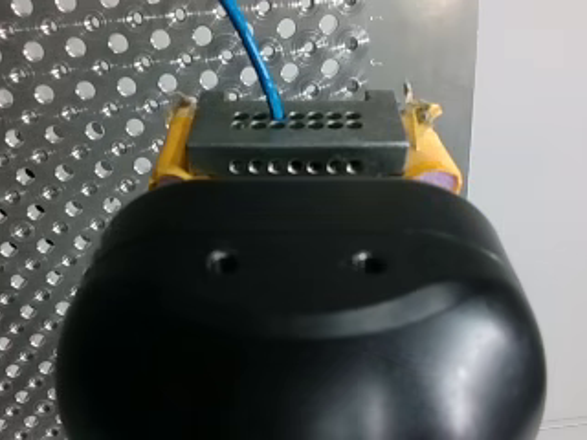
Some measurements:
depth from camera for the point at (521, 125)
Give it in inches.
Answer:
17.6 inches
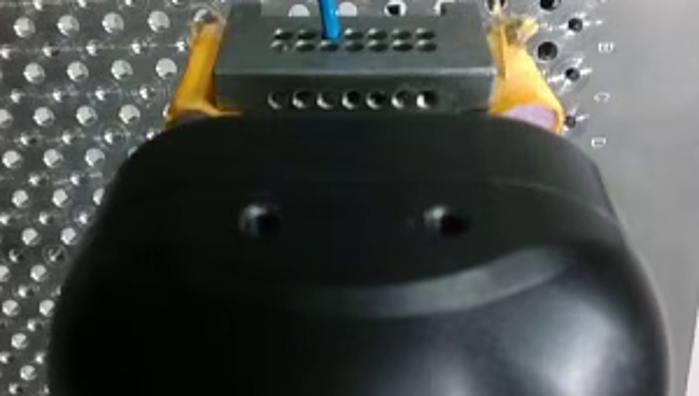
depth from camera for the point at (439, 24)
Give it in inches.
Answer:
5.0 inches
